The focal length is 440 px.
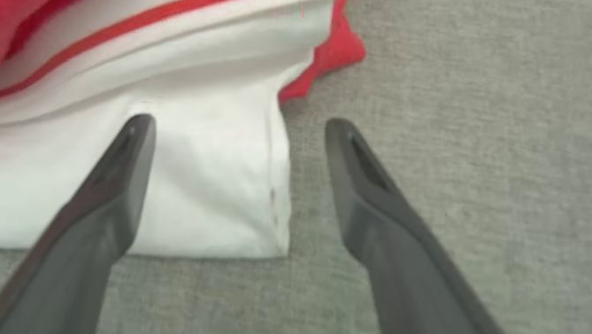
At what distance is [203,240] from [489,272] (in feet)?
0.239

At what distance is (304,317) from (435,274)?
0.050m

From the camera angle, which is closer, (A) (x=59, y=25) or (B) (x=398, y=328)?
(B) (x=398, y=328)

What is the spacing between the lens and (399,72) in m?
0.143

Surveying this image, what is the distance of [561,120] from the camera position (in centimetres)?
13.8

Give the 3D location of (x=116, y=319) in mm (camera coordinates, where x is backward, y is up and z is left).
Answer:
(-112, -39, 46)

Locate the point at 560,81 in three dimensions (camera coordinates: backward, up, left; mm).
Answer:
(-144, 28, -84)

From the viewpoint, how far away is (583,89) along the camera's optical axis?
14.3cm

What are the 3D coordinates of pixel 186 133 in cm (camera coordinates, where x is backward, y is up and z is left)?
(-10.9, 0.9, 2.8)

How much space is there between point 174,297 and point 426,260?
68 mm

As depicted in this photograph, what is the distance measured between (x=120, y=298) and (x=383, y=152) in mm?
83

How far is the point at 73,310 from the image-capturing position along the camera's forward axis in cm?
6.5

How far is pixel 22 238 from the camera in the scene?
0.111 metres

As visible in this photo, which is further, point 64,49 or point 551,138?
point 551,138

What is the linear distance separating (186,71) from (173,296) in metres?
0.058

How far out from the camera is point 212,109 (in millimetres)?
112

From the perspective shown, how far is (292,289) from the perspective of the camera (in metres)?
0.116

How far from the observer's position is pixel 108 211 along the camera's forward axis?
0.258ft

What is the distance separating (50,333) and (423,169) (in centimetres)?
10.1

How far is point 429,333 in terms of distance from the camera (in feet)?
0.222

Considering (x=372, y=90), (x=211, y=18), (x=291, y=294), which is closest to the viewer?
(x=211, y=18)

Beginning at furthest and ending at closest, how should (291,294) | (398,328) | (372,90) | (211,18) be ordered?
(372,90) > (291,294) > (211,18) > (398,328)
